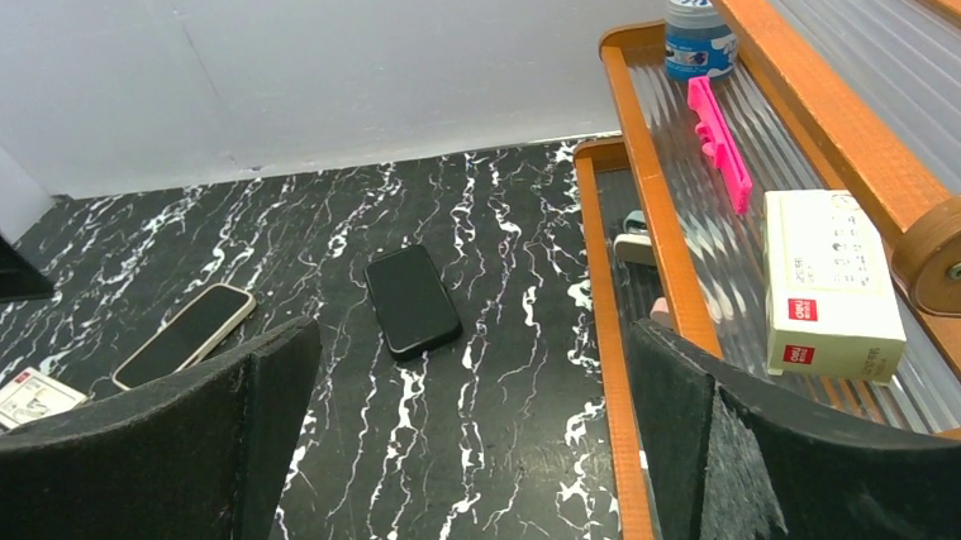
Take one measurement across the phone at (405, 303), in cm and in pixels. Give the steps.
Actual size ≈ 7.5 cm
Endpoints: (377, 316), (444, 286)
Size in the image = √((444 − 377)² + (316 − 286)²) = 73 px
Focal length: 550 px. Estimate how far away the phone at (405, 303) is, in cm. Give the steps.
Distance = focal length × actual size ÷ size in the image = 550 × 7.5 ÷ 73 = 56.5 cm
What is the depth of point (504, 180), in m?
0.717
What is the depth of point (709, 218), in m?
0.372
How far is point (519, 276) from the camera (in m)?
0.585
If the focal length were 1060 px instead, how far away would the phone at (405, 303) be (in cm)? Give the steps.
Distance = focal length × actual size ÷ size in the image = 1060 × 7.5 ÷ 73 = 108.9 cm
